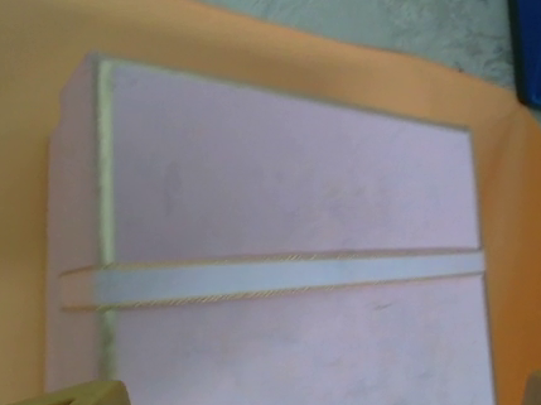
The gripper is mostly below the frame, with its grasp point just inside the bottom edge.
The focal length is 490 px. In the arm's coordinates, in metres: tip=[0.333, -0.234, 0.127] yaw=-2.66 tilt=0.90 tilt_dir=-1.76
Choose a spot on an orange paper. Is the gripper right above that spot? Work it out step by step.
Orange paper: pixel (13, 20)
Going straight down, the gripper lands at: (225, 376)
Gap right in the image ≈ -0.052 m
Gap up in the image ≈ 0.114 m
Image right, in the arm's axes = (cos(yaw), sin(yaw)) = (cos(-2.66), sin(-2.66)) = (-0.886, -0.463)
Image up, in the arm's axes = (-sin(yaw), cos(yaw)) = (0.463, -0.886)
Move = gap right × image right + gap up × image up = -0.052 × (-0.886, -0.463) + 0.114 × (0.463, -0.886) = (0.099, -0.077) m
Goal = tip + move = (0.333, -0.234) + (0.099, -0.077) = (0.432, -0.311) m
Distance to move = √(0.099² + (-0.077)²) = 0.125 m
Lined up (within 0.02 m)? 0.125 ≥ 0.02, so no
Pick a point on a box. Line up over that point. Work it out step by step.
Box: pixel (265, 254)
Going straight down, the gripper lands at: (225, 376)
Gap right in the image ≈ 0.010 m
Gap up in the image ≈ 0.032 m
Image right, in the arm's axes = (cos(yaw), sin(yaw)) = (cos(-2.66), sin(-2.66)) = (-0.886, -0.463)
Image up, in the arm's axes = (-sin(yaw), cos(yaw)) = (0.463, -0.886)
Move = gap right × image right + gap up × image up = 0.010 × (-0.886, -0.463) + 0.032 × (0.463, -0.886) = (0.006, -0.033) m
Goal = tip + move = (0.333, -0.234) + (0.006, -0.033) = (0.339, -0.267) m
Distance to move = √(0.006² + (-0.033)²) = 0.034 m
Lined up before moving (within 0.02 m)? 0.034 ≥ 0.02, so no
